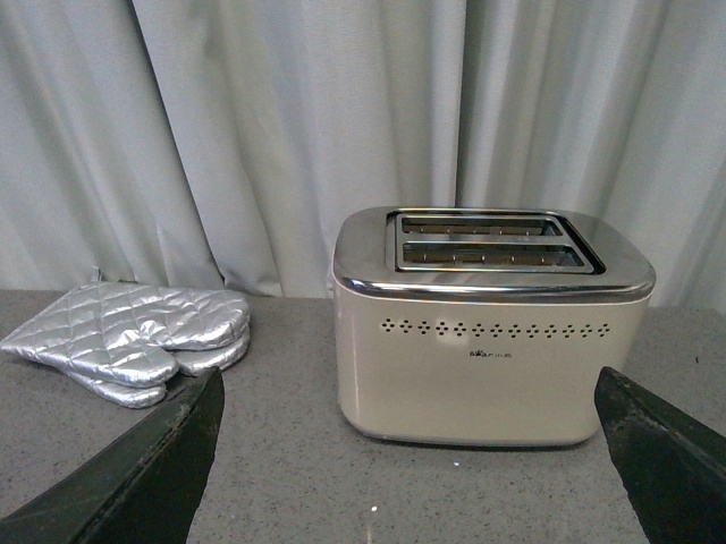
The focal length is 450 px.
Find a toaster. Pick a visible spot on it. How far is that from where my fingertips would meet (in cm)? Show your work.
Where the fingertips would meet: at (398, 378), depth ≈ 10.0 cm
Toaster: at (482, 320), depth ≈ 32.6 cm
Forward = object depth - fingertip depth = 32.6 - 10.0 = 22.6 cm
Right of the fingertips ≈ 7.8 cm
Down from the fingertips ≈ 0.8 cm
Total distance = sqrt(forward^2 + right^2 + down^2) = sqrt(22.6^2 + 7.8^2 + 0.8^2) = 23.9 cm
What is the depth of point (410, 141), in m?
0.529
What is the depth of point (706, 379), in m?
0.485
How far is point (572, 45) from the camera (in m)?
0.488
